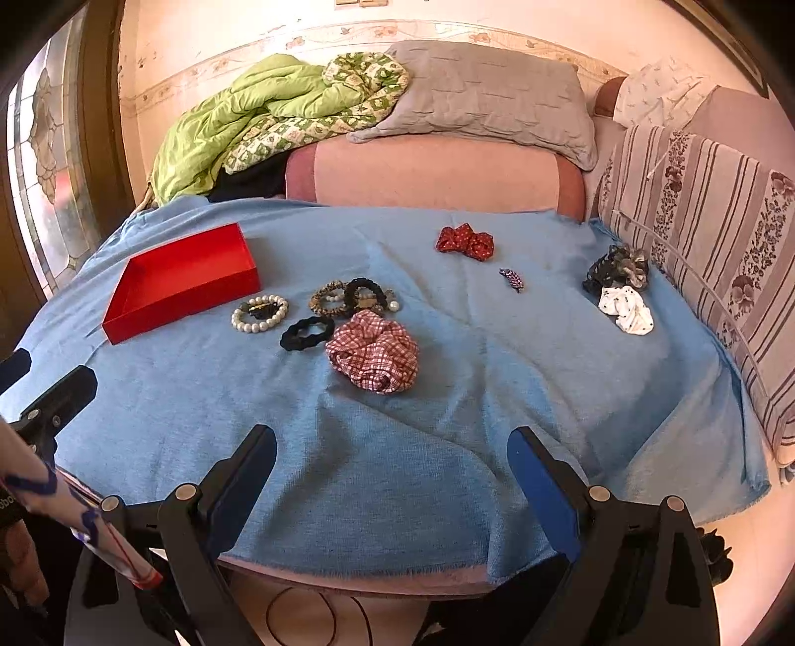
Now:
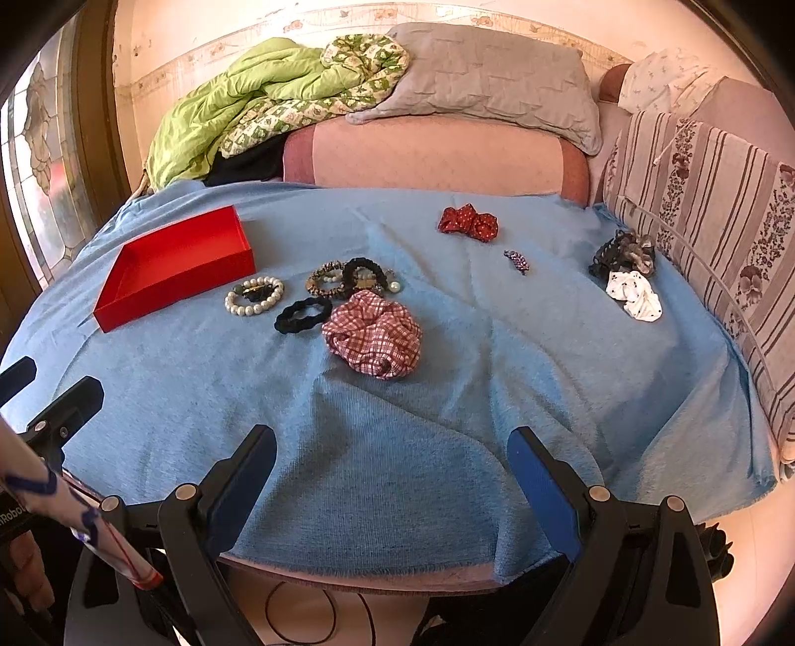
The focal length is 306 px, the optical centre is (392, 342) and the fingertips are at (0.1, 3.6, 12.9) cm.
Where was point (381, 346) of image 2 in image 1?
[381, 363]
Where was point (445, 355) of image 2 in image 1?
[441, 371]
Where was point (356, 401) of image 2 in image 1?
[357, 415]
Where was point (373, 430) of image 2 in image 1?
[373, 441]
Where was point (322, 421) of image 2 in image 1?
[326, 432]
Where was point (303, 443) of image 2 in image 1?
[308, 453]
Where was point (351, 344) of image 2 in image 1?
[353, 362]
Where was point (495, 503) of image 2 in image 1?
[486, 508]
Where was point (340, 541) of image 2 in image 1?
[341, 544]
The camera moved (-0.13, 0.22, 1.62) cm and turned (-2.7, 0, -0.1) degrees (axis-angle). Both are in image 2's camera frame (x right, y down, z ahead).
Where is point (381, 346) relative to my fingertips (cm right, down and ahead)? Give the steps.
In image 1: (381, 363)
Lens distortion: small
With the camera's turn undone = (381, 363) rotated by (2.7, 0, 0.1) degrees = (381, 349)
Disparity in y = 349 - 346 = 3 px, too small to triangulate
Depth ≈ 21.4 cm
Right of the camera = (x - centre x) × depth / focal length = (381 - 392) × 21.4 / 306 = -0.8 cm
Down from the camera = (y - centre y) × depth / focal length = (346 - 342) × 21.4 / 306 = 0.3 cm
Offset = (right, down, depth) - fingertips = (-0.8, 0.3, 21.4) - (0.1, 3.6, 12.9) = (-0.9, -3.3, 8.5) cm
Between the fingers? no
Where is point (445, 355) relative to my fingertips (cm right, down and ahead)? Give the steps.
In image 1: (441, 371)
Lens distortion: small
With the camera's turn undone = (441, 371) rotated by (2.7, 0, 0.1) degrees = (441, 357)
Disparity in x = 441 - 445 = -4 px, too small to triangulate
Depth ≈ 25.2 cm
Right of the camera = (x - centre x) × depth / focal length = (445 - 392) × 25.2 / 306 = 4.4 cm
Down from the camera = (y - centre y) × depth / focal length = (355 - 342) × 25.2 / 306 = 1.1 cm
Offset = (right, down, depth) - fingertips = (4.4, 1.1, 25.2) - (0.1, 3.6, 12.9) = (4.3, -2.5, 12.3) cm
Between the fingers? no
